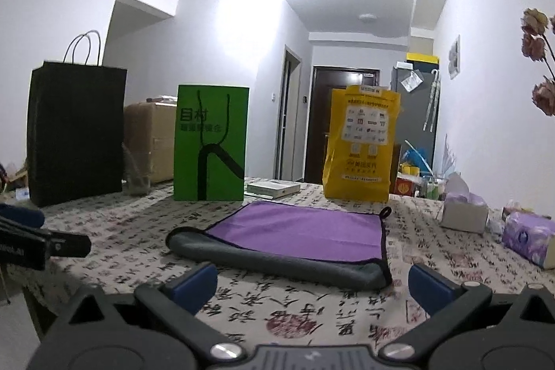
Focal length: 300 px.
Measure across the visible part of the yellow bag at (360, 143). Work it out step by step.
Physical span ≈ 18.7 cm
Edge pixels: (328, 139), (393, 147)
Apparent span = √((393 − 328)² + (147 − 139)²) = 65 px
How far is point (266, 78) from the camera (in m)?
3.27
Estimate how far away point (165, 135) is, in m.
0.75
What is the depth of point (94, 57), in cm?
211.1
